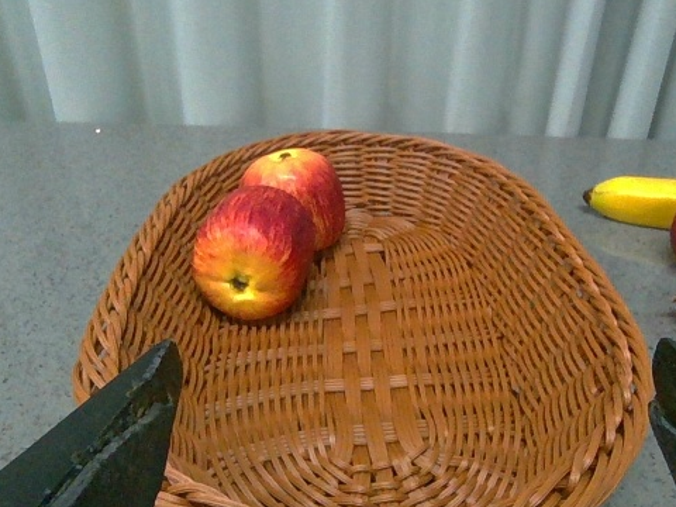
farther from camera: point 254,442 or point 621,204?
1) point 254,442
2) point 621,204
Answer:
2) point 621,204
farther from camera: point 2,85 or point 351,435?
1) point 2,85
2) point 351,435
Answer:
1) point 2,85
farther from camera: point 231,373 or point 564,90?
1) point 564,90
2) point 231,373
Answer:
1) point 564,90
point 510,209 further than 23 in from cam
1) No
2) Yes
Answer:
1) No
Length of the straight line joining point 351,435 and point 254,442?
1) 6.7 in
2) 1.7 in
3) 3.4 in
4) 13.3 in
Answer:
2) 1.7 in
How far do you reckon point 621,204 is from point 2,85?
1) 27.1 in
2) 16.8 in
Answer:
1) 27.1 in
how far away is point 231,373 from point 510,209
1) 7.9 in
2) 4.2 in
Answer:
1) 7.9 in
